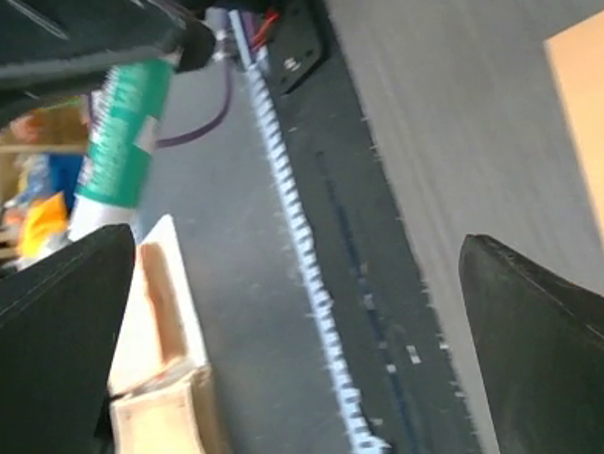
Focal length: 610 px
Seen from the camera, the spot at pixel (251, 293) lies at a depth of 590 mm.
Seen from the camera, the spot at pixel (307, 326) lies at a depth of 519 mm.
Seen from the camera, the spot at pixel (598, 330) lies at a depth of 86 mm.
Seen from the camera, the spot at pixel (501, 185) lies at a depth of 349 mm.
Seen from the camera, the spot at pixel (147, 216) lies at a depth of 794 mm.
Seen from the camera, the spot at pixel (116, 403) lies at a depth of 848 mm.
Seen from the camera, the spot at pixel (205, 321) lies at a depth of 677 mm.
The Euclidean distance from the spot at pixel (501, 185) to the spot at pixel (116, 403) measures 673 mm.
